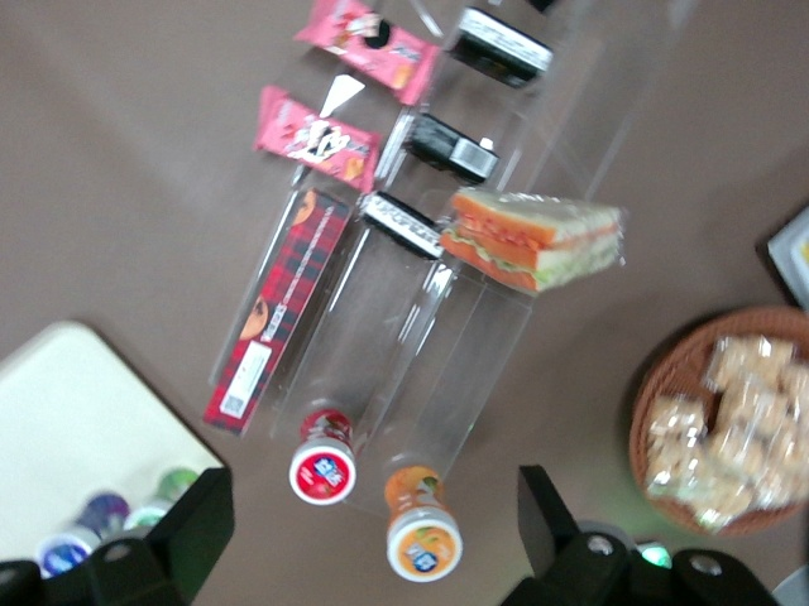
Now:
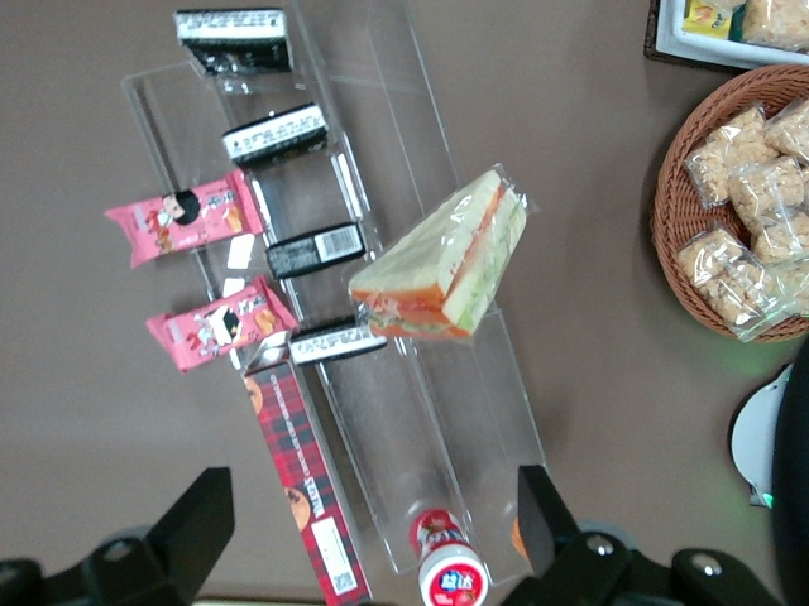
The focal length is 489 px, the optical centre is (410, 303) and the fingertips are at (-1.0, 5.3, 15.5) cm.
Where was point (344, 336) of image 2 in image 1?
[414, 225]
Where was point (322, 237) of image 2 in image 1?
[466, 144]
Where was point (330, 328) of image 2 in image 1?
[410, 211]
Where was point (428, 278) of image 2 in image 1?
[548, 223]
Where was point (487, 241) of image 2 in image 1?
[588, 246]
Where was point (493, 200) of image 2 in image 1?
[609, 227]
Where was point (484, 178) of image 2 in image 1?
[613, 209]
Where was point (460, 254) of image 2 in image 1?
[575, 232]
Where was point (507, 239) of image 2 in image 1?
[594, 260]
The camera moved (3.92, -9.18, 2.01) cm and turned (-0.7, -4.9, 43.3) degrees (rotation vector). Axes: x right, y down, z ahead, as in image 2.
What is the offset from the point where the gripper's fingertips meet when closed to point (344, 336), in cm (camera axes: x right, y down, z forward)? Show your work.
In image 1: (414, 225)
Lens distortion: small
With the camera's turn undone = (414, 225) rotated by (0.7, 4.9, -43.3) degrees = (395, 223)
Disparity in y = 223 - 336 = -113 px
Pixels from centre = 223 - 303 = -80 px
Depth = (focal length * move down - pixels from centre * move ahead) / disparity = (489 * (-9.18) - (-80) * 2.01) / (-113) = (-4489.02 - (-160.8)) / (-113) = -4328.22 / (-113) = 38.3 cm
Right of the camera = (x - centre x) * depth / focal length = (344 - 410) * 38.3 / 489 = -5.2 cm
Down from the camera = (y - centre y) * depth / focal length = (336 - 303) * 38.3 / 489 = 2.6 cm
Offset = (right, down, depth) - fingertips = (-5.2, 2.6, 38.3) - (-1.0, 5.3, 15.5) = (-4.2, -2.7, 22.8) cm
Between the fingers? no
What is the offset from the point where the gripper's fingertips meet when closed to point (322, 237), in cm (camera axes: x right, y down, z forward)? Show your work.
In image 1: (466, 144)
Lens distortion: small
With the camera's turn undone = (466, 144) rotated by (0.7, 4.9, -43.3) degrees = (377, 127)
Disparity in y = 127 - 237 = -110 px
Pixels from centre = 127 - 303 = -176 px
Depth = (focal length * move down - pixels from centre * move ahead) / disparity = (489 * (-9.18) - (-176) * 2.01) / (-110) = (-4489.02 - (-353.76)) / (-110) = -4135.26 / (-110) = 37.6 cm
Right of the camera = (x - centre x) * depth / focal length = (322 - 410) * 37.6 / 489 = -6.8 cm
Down from the camera = (y - centre y) * depth / focal length = (237 - 303) * 37.6 / 489 = -5.1 cm
Offset = (right, down, depth) - fingertips = (-6.8, -5.1, 37.6) - (-1.0, 5.3, 15.5) = (-5.8, -10.4, 22.1) cm
Between the fingers? no
